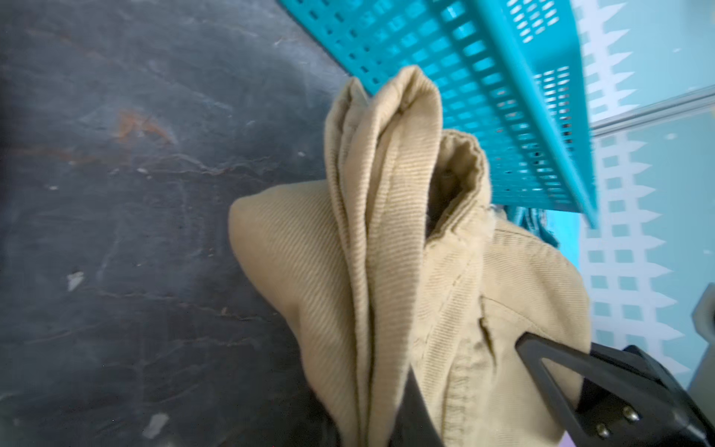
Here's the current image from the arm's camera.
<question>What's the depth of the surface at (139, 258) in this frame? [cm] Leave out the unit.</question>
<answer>9.9</answer>
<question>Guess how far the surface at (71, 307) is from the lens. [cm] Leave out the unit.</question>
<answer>8.6</answer>
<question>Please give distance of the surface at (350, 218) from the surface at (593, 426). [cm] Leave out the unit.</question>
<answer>24.5</answer>
